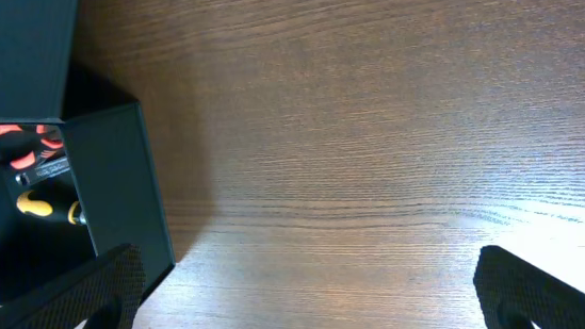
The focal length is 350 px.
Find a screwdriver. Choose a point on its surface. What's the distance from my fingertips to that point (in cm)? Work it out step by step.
Where the fingertips would meet: pixel (308, 263), depth: about 9.5 cm
Screwdriver: pixel (50, 207), depth: about 34.5 cm
Forward = object depth - fingertip depth = 34.5 - 9.5 = 25.0 cm
Right of the fingertips: about -26.0 cm
Down from the fingertips: about 3.7 cm
Distance = sqrt(forward^2 + right^2 + down^2) = sqrt(25.0^2 + (-26.0)^2 + 3.7^2) = 36.3 cm
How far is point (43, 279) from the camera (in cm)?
35.8
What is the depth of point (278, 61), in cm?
27.4
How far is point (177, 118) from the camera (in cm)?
31.1
